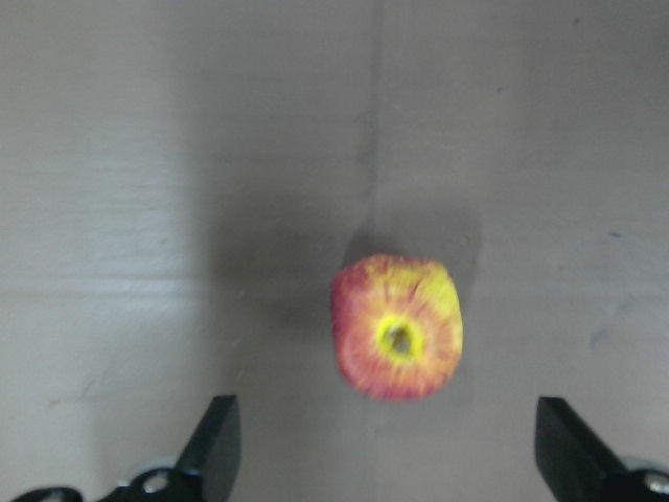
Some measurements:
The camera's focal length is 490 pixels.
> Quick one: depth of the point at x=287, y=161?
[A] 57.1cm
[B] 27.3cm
B
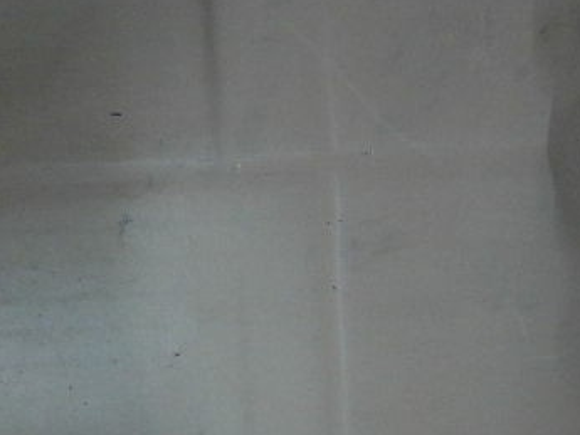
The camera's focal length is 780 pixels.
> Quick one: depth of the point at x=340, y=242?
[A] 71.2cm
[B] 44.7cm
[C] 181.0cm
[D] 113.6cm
B
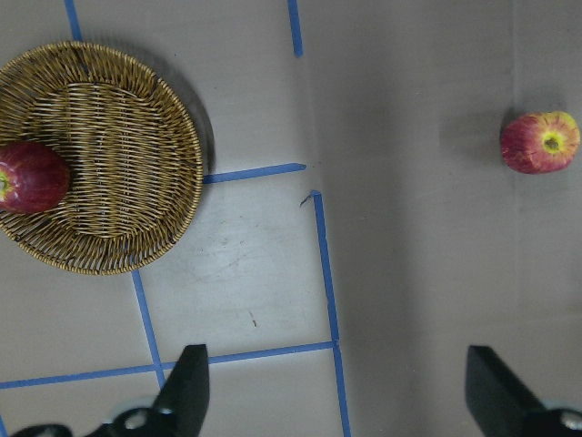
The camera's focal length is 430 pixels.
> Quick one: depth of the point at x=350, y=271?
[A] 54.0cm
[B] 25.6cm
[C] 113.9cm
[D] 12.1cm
A
